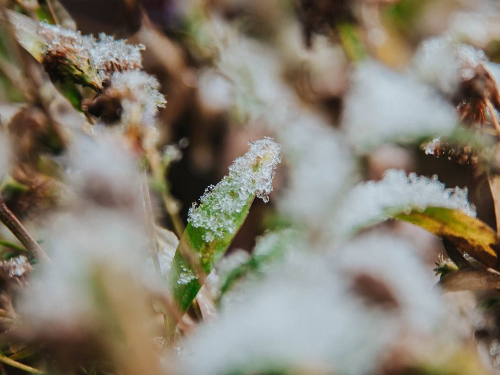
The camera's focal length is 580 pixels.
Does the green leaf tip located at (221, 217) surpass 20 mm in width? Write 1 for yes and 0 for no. 0
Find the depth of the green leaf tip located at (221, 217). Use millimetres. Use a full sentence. Along the camera's viewing axis, the green leaf tip located at (221, 217) is 75 mm out.
